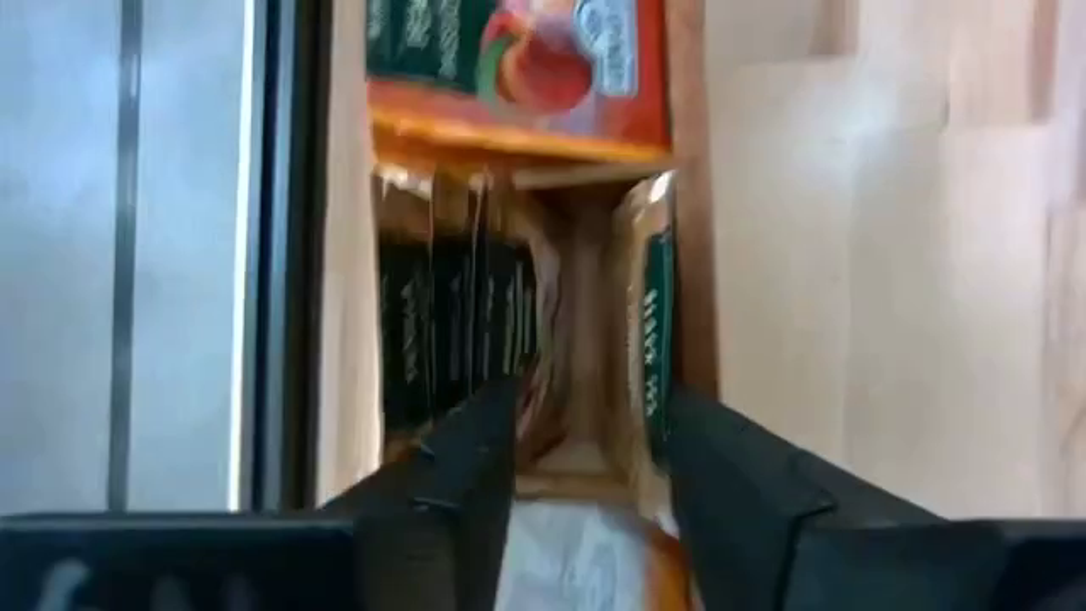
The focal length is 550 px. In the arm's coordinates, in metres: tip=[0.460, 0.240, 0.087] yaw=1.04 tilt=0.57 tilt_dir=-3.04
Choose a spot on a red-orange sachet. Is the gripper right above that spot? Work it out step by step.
Red-orange sachet: pixel (511, 60)
Going straight down, the gripper lands at: (656, 391)
Gap right in the picture: about -0.018 m
Gap up in the picture: about 0.075 m
Picture right, in the arm's axes = (cos(yaw), sin(yaw)) = (cos(1.04), sin(1.04)) = (0.506, 0.862)
Picture up, in the arm's axes = (-sin(yaw), cos(yaw)) = (-0.862, 0.506)
Move = gap right * picture right + gap up * picture up = -0.018 * (0.506, 0.862) + 0.075 * (-0.862, 0.506) = (-0.074, 0.022) m
Target = tip + move = (0.460, 0.240) + (-0.074, 0.022) = (0.386, 0.262) m
Length of the move = sqrt((-0.074)^2 + 0.022^2) = 0.077 m
Lined up (within 0.02 m)? 0.077 >= 0.02, so no
